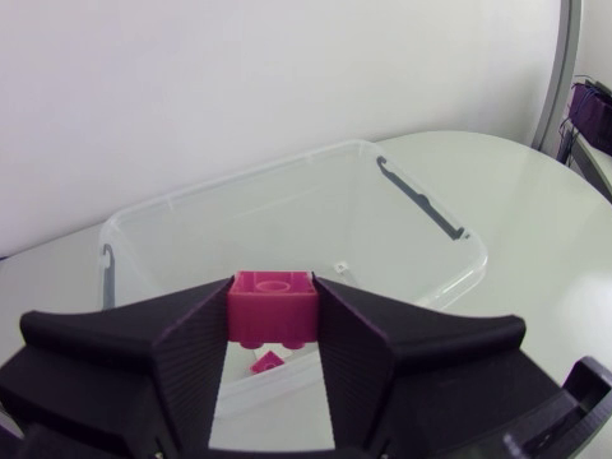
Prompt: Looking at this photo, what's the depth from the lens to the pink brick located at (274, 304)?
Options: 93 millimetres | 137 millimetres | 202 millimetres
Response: 93 millimetres

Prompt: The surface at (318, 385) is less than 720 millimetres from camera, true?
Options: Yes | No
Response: Yes

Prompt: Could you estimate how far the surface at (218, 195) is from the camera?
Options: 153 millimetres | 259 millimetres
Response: 259 millimetres

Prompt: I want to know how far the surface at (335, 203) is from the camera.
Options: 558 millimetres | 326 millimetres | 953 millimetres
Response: 326 millimetres

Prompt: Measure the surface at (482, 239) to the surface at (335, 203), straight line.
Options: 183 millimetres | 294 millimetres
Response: 294 millimetres

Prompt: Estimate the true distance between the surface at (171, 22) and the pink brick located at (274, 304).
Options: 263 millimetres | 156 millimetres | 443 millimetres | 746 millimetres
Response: 443 millimetres

